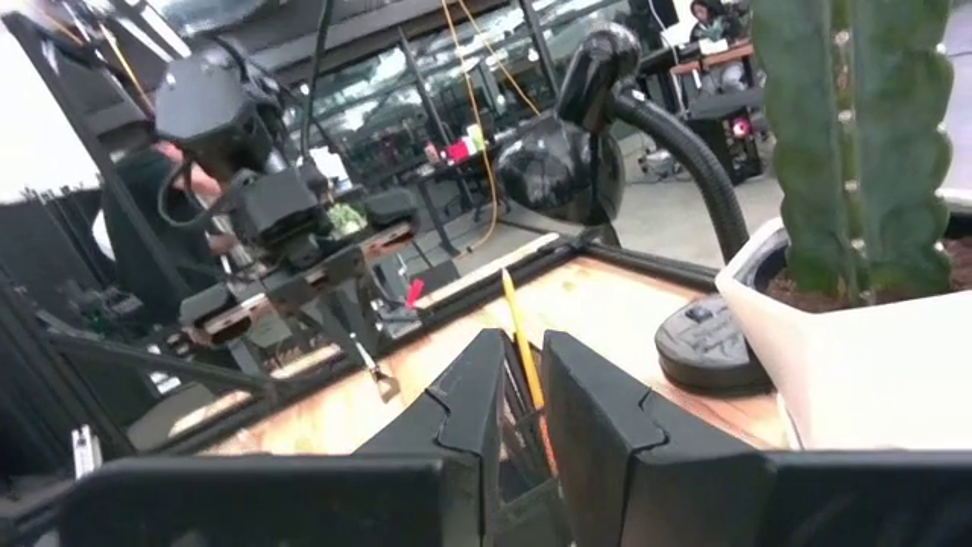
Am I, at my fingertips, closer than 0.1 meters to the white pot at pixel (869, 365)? No
